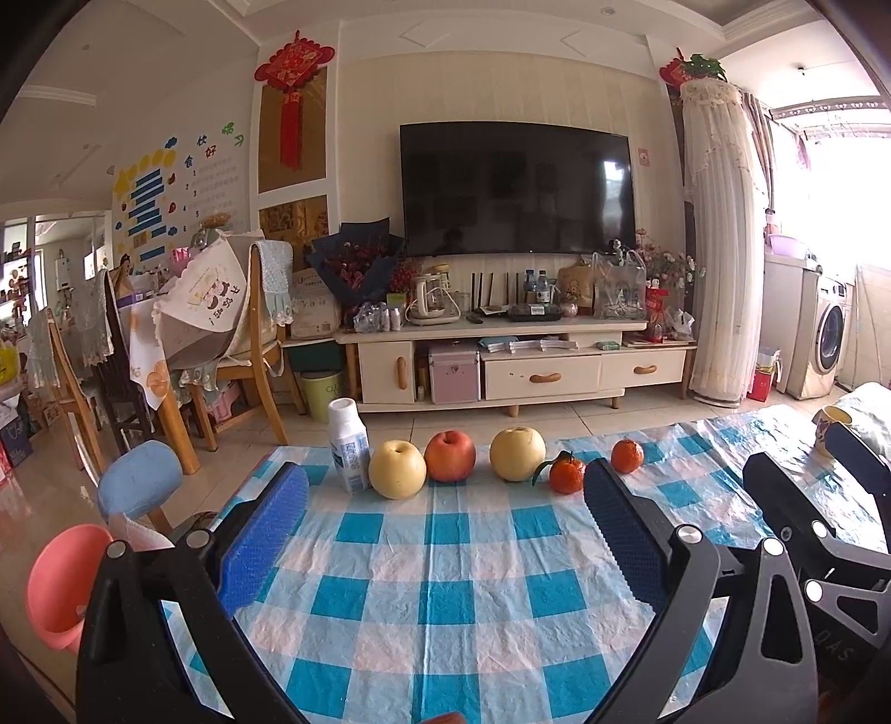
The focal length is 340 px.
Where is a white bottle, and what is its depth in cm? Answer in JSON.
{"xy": [348, 445], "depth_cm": 44.2}
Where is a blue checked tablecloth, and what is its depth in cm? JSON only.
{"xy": [446, 601], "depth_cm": 29.2}
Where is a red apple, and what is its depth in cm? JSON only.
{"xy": [450, 456], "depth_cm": 47.0}
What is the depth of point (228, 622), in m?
0.039
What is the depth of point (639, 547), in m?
0.070
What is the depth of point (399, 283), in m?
1.606
